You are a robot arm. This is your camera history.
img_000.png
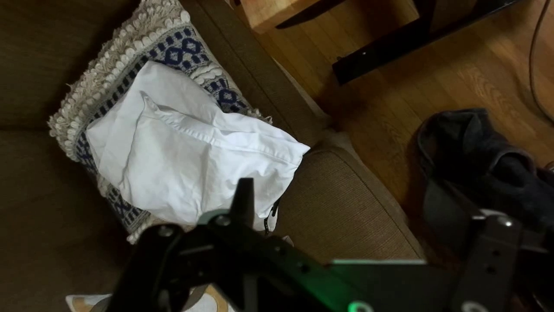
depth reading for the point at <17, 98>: 0.81 meters.
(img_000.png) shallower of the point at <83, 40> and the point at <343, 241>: The point at <343, 241>.
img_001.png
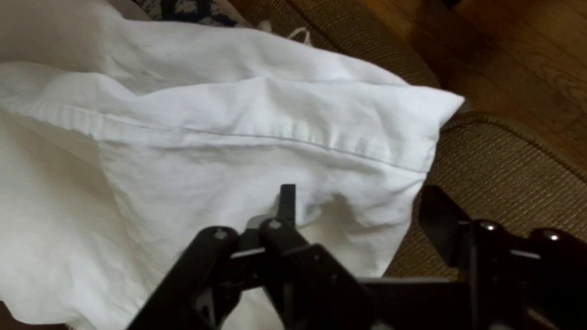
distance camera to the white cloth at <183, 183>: 0.16 meters.
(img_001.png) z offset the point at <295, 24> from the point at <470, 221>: 0.18 meters.
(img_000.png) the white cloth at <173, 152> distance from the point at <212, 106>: 0.12 meters.
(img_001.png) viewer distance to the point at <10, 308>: 0.25 meters.
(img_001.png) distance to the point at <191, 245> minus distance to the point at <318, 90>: -0.04 meters.
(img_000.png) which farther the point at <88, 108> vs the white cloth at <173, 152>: The point at <88, 108>.
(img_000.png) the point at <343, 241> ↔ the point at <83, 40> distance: 0.78 meters.
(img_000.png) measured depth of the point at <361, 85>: 1.06 meters.
